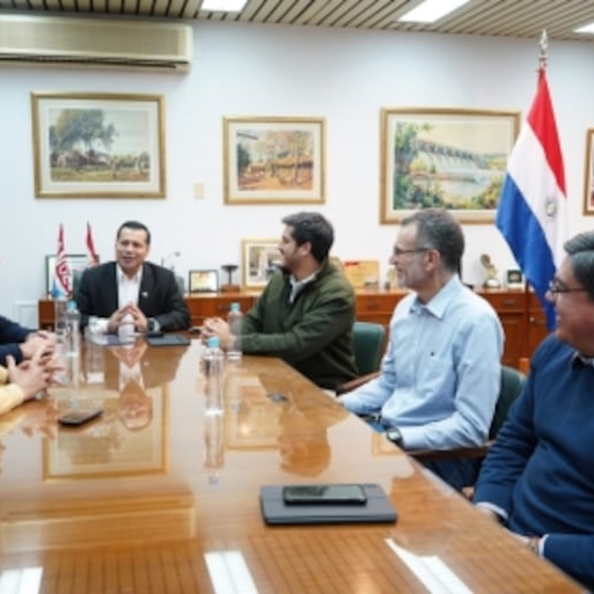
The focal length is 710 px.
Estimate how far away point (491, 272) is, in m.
5.984
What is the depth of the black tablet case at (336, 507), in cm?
130.8
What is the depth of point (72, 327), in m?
3.203
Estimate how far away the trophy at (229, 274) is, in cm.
560.9
